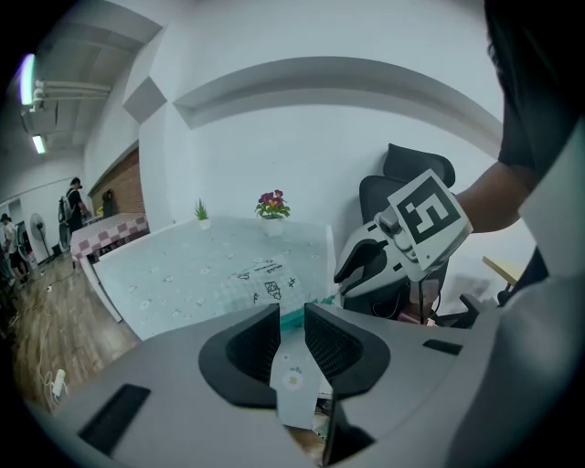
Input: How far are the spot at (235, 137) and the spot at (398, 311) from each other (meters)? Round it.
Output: 1.18 m
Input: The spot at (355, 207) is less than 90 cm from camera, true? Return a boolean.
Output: True
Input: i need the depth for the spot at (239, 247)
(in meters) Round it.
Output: 0.41 m
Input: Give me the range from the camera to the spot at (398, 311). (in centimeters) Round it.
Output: 48 cm
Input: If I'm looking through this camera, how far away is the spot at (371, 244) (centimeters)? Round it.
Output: 19 cm
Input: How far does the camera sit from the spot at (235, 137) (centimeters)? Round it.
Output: 63 cm
